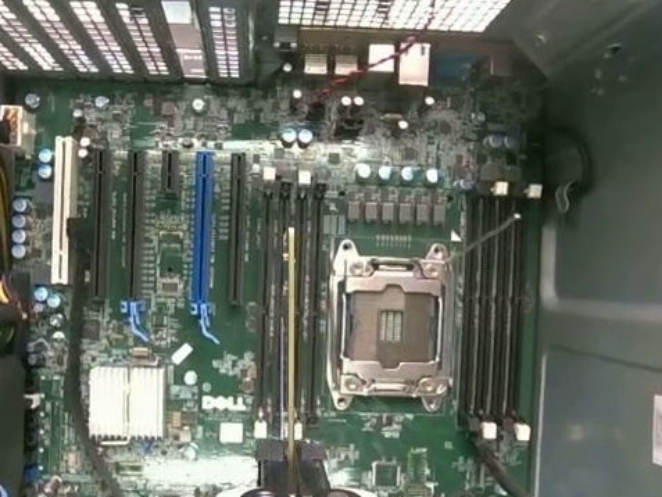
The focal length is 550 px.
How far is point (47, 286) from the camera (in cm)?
33.1
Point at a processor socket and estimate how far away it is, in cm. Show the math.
Position in the image: (392, 301)
Edges: (388, 396), (392, 257)
Size in the image = √((392 - 388)² + (396 - 257)²) = 139 px
Physical size ≈ 8.5 cm
Distance = focal length × physical size / size in the image = 550 × 8.5 / 139 = 33.6 cm
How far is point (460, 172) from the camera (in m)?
0.337
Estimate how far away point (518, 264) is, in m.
0.337
